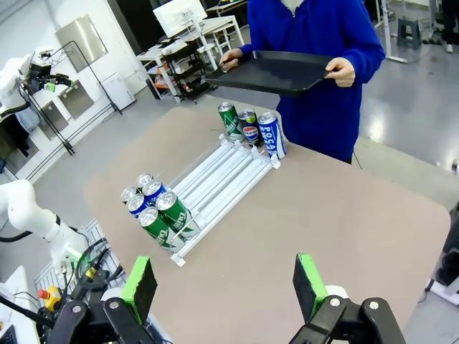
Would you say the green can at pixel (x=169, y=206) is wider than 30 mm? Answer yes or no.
Yes.

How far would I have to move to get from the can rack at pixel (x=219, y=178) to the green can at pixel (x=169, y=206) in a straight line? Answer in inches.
Approx. 9.3 in.

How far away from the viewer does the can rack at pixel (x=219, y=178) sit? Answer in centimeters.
Approx. 74.8 cm.

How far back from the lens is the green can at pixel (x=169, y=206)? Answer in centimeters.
Approx. 53.9 cm.

